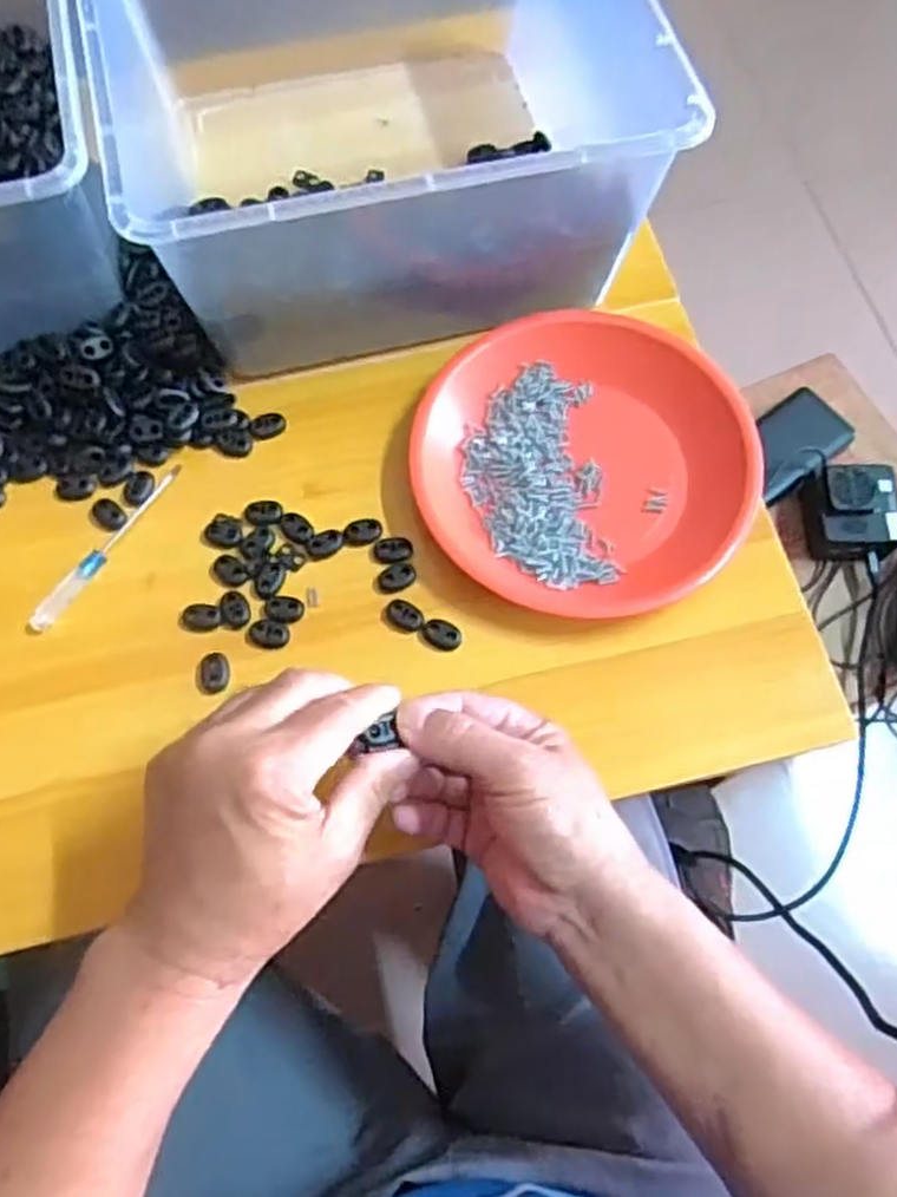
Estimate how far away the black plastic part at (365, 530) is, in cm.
50.3
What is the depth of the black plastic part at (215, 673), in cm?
47.2
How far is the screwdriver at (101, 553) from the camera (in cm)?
50.1
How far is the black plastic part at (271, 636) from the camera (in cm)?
47.9
